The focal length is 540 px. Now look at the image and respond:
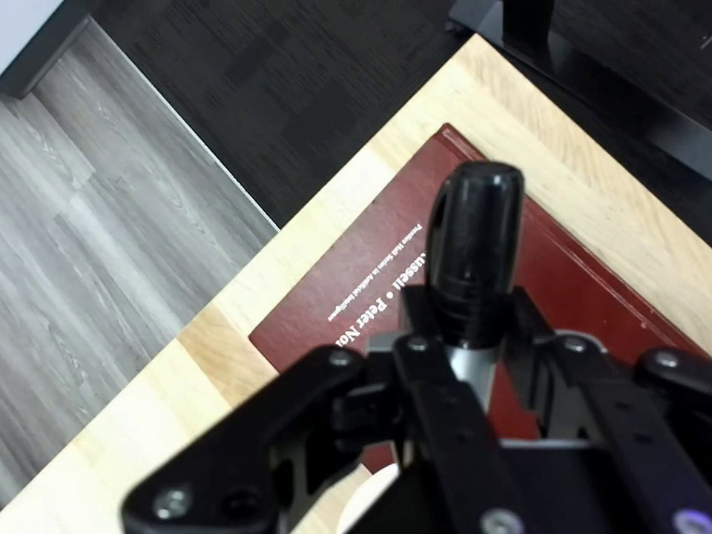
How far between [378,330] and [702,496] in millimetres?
281

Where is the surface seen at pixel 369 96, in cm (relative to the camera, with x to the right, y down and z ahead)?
(3.3, -41.1, 130.6)

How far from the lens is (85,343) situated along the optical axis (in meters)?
1.48

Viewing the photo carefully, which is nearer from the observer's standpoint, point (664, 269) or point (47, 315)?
point (664, 269)

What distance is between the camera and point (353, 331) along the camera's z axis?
356 millimetres

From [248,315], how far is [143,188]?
1162 millimetres

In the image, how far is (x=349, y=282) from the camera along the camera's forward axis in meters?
0.36

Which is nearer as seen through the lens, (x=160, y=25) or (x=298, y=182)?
(x=298, y=182)

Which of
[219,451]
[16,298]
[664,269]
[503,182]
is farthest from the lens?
[16,298]

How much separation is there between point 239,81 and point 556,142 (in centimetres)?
117.5

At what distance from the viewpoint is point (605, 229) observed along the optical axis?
0.35 metres

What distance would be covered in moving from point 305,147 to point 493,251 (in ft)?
4.05

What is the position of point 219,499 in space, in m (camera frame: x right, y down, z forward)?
(-0.021, 0.035, 0.082)

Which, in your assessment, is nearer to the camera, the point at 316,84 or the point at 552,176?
the point at 552,176

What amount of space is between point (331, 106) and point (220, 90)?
29.9 centimetres

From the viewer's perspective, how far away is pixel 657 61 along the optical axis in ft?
3.82

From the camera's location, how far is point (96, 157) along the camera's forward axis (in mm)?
1484

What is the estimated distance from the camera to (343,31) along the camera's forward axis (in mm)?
1328

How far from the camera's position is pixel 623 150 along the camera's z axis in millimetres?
1175

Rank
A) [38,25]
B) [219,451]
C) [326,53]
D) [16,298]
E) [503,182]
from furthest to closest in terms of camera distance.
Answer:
[16,298], [38,25], [326,53], [503,182], [219,451]

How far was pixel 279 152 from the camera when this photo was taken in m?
1.35

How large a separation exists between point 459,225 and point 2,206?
1751 mm

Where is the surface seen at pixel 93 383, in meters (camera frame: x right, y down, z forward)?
(-0.704, 0.314, 1.476)
